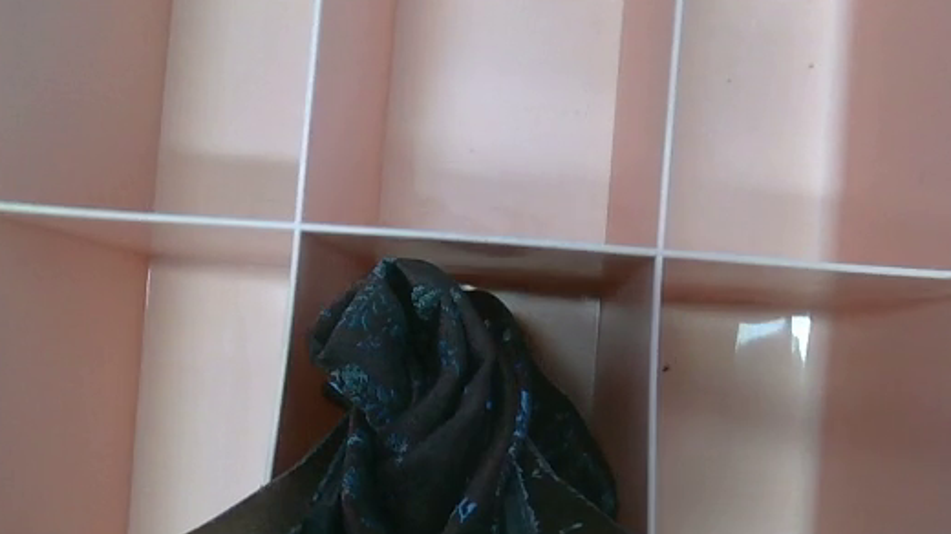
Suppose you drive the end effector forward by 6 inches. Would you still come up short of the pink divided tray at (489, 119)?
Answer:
No
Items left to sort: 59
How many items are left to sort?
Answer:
There are 59 items left to sort.
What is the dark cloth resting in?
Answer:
It is resting in one compartment of a pink divided tray.
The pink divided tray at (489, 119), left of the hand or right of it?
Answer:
Right
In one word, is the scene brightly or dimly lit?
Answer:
Brightly
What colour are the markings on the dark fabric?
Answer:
Mostly blue
